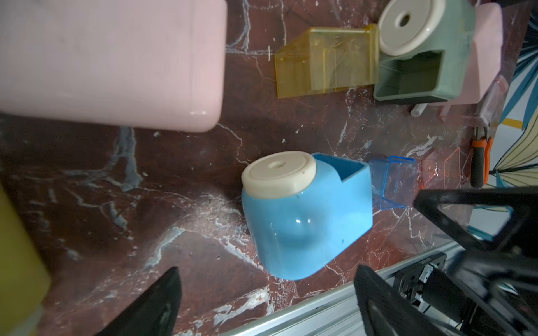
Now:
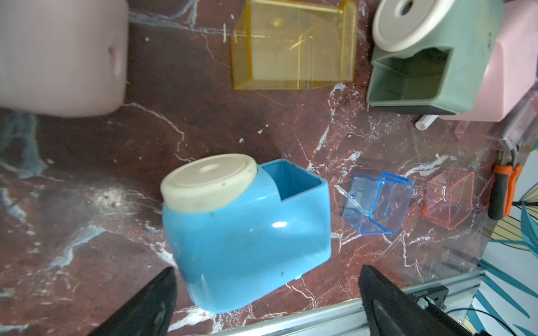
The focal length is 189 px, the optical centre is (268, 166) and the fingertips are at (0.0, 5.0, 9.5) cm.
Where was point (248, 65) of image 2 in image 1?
[306, 79]
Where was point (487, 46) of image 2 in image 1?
[466, 45]
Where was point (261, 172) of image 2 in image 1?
[319, 162]
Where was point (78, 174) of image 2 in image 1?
[165, 183]
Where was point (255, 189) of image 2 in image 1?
[323, 174]
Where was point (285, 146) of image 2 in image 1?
[316, 142]
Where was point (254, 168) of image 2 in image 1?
[313, 159]
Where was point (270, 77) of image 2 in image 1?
[320, 87]
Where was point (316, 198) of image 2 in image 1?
[362, 178]
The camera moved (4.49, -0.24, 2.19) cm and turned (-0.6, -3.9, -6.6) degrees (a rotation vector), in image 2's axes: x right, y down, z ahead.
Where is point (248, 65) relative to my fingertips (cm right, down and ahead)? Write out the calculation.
Match in image 1: (306, 79)
Lens distortion: small
Without the rotation = (306, 79) rotated by (0.6, 3.9, 6.6) degrees = (330, 81)
Parallax in x = 330 − 248 = 82 px
Pixels from centre = 330 − 268 = 62 px
Depth = (focal length × move right − pixels from centre × move ahead) ÷ parallax = (189 × 4.49 − 62 × 2.19) ÷ 82 = (848.61 − 135.78) ÷ 82 = 712.83 ÷ 82 = 8.7 cm
Right of the camera ≈ -0.9 cm
Down from the camera ≈ -4.4 cm
Offset = (right, down, depth) − fingertips = (-0.9, -4.4, 8.7) − (0.0, 5.0, 9.5) = (-0.9, -9.4, -0.8) cm
Between the fingers? no
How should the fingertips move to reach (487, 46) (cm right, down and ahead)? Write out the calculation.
Match in image 1: (466, 45)
Lens distortion: small
Without the rotation = (466, 45) rotated by (0.6, 3.9, 6.6) degrees = (511, 59)
Parallax in x = 511 − 487 = 24 px
Pixels from centre = 511 − 268 = 243 px
Depth = (focal length × move right − pixels from centre × move ahead) ÷ parallax = (189 × 4.49 − 243 × 2.19) ÷ 24 = (848.61 − 532.17) ÷ 24 = 316.44 ÷ 24 = 13.2 cm
Right of the camera ≈ 15.3 cm
Down from the camera ≈ -8.0 cm
Offset = (right, down, depth) − fingertips = (15.3, -8.0, 13.2) − (0.0, 5.0, 9.5) = (15.3, -13.0, 3.7) cm
Between the fingers? no
